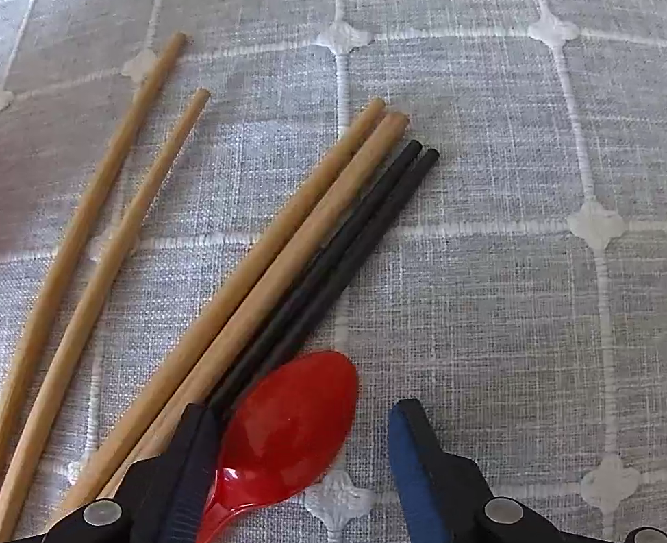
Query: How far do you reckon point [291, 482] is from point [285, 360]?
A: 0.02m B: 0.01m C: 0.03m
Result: C
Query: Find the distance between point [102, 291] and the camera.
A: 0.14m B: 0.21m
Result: A
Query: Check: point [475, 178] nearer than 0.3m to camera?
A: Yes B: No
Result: A
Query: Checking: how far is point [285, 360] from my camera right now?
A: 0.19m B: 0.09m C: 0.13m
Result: C
